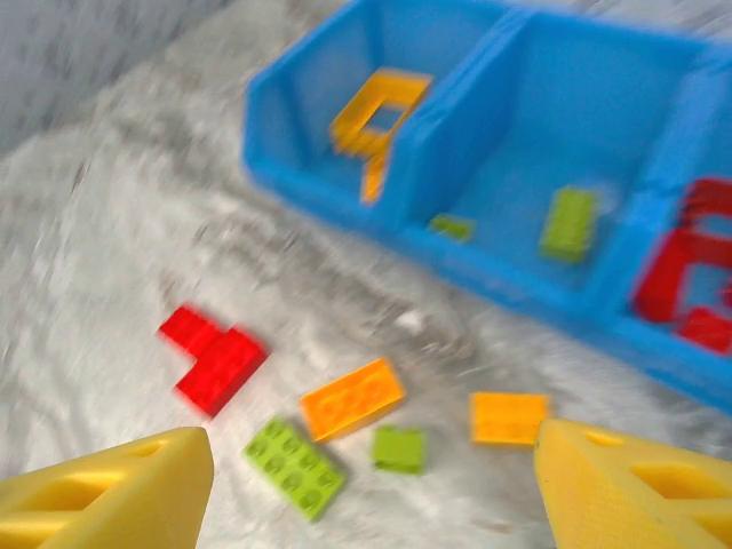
1. If you flipped this picture across its horizontal axis, on which side of the short orange brick at (x=509, y=418) would the long orange brick at (x=352, y=398) be: right or left?
left
2. A sideways reach starts at the short orange brick at (x=509, y=418) and ends at the flat green brick at (x=294, y=467). Which image direction is that, right or left?
left
